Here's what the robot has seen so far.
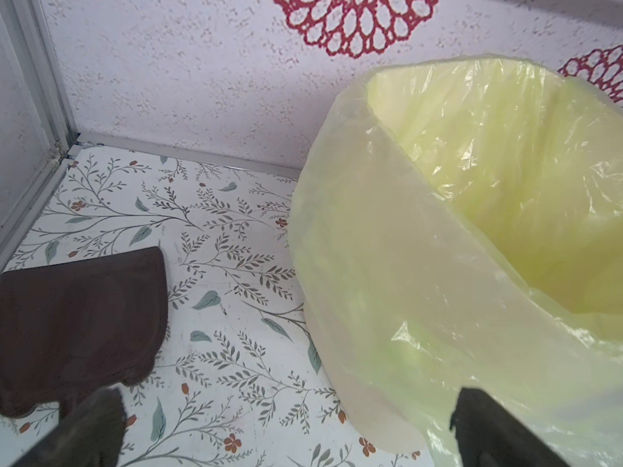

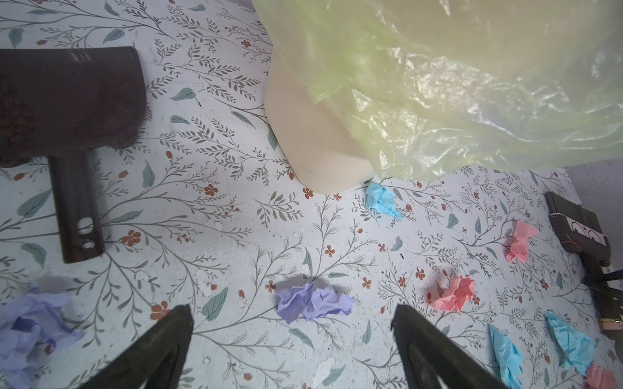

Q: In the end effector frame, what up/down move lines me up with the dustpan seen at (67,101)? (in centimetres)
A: Up: 6.5 centimeters
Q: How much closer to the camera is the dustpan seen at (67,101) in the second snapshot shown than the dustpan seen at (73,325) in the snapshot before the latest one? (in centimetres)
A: 11.1 centimeters
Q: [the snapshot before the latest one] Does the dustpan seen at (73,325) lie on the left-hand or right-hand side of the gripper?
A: Left
